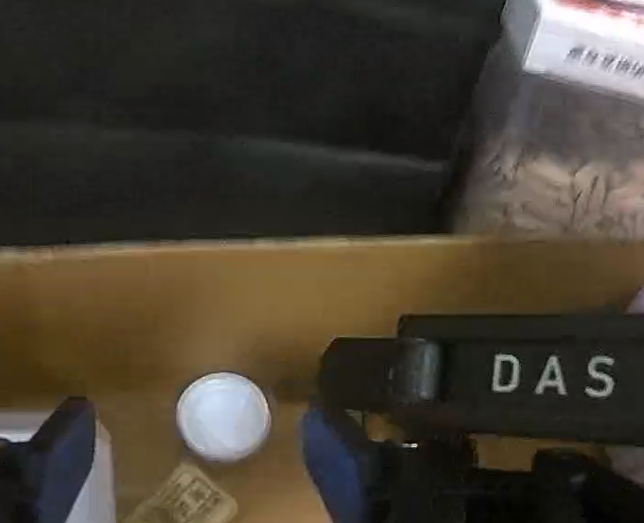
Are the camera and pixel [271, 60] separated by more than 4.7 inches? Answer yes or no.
Yes
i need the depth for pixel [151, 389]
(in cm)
Maybe 22.9 centimetres.
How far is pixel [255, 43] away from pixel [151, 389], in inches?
Around 4.8 inches, point to point.
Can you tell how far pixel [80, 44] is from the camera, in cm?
Approximately 20.6 centimetres.
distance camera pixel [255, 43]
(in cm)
That's 21.4 centimetres.
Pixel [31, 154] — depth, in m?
Roughly 0.232 metres.
